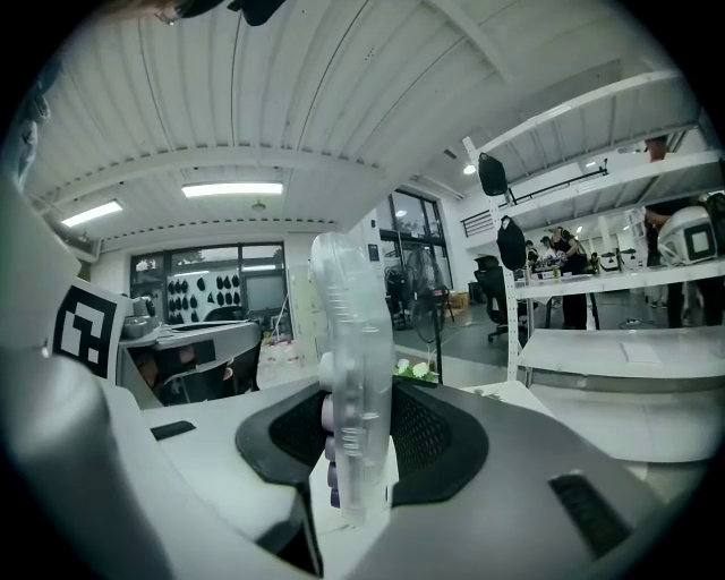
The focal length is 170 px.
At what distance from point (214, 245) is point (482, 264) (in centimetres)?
463.6

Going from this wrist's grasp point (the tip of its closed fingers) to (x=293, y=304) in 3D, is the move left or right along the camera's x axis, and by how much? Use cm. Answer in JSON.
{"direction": "left", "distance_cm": 123.3}

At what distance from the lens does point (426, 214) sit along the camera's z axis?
5923mm

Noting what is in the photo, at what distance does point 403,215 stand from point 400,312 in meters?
3.260

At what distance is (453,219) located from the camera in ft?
19.600

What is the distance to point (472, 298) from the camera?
5513 mm

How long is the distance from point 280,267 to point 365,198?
2220 millimetres

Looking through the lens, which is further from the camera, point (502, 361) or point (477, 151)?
point (502, 361)

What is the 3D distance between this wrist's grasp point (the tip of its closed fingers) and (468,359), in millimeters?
1993

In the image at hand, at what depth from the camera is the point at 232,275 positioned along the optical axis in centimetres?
298.5

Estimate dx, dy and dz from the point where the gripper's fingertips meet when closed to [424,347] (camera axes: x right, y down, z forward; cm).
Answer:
(89.0, 74.9, 228.6)

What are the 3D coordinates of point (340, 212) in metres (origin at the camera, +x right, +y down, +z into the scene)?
(-0.486, -1.637, 3.278)

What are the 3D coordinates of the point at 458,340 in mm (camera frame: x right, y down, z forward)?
(1375, 697, 2286)

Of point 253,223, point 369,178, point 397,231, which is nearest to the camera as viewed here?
point 369,178

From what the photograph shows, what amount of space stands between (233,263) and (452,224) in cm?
702.6

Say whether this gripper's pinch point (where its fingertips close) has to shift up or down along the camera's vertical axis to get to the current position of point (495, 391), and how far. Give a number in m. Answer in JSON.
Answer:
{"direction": "down", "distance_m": 0.259}

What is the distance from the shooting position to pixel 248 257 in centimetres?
314.8

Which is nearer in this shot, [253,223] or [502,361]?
[502,361]

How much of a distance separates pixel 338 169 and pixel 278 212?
1.633 meters

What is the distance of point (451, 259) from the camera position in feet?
19.059

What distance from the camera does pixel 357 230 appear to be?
4.152m

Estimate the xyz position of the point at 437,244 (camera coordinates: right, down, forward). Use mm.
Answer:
(2719, -1807, 5937)

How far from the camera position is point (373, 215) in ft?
14.475

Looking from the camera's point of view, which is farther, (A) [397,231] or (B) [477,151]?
(A) [397,231]

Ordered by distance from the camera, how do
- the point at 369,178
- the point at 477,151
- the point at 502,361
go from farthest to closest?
the point at 369,178 > the point at 502,361 > the point at 477,151

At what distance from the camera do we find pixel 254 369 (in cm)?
97.8

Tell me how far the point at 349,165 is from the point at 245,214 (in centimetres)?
213.7
